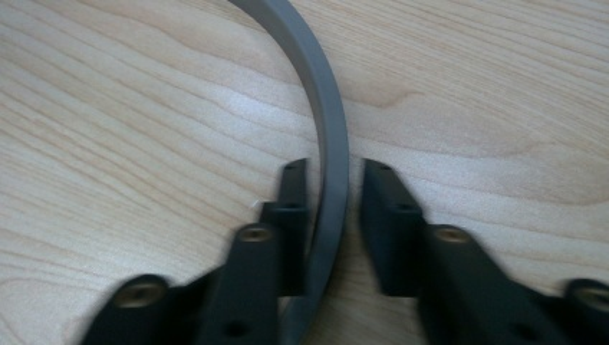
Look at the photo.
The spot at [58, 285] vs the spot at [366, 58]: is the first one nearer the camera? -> Yep
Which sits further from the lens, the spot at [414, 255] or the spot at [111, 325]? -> spot at [414, 255]
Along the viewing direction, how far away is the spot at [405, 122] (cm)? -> 12.4
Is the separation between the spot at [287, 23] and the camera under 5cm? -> Nope
